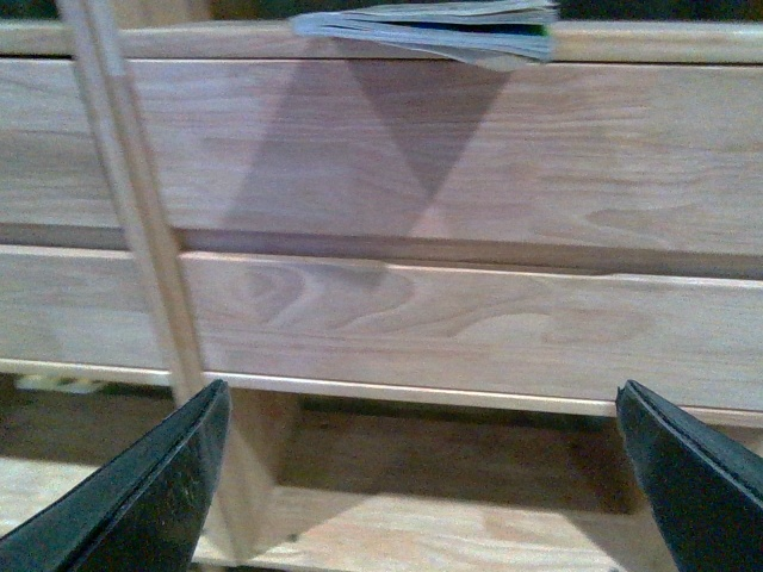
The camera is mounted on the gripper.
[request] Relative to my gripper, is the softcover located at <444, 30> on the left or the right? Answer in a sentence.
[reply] I'd say right.
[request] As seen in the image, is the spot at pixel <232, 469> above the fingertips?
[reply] No.
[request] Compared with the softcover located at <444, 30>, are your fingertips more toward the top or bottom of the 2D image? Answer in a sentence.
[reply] The fingertips are closer to the bottom edge than the softcover located at <444, 30>.
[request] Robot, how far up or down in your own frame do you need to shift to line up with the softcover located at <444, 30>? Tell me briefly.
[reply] Just 0.064 m up.
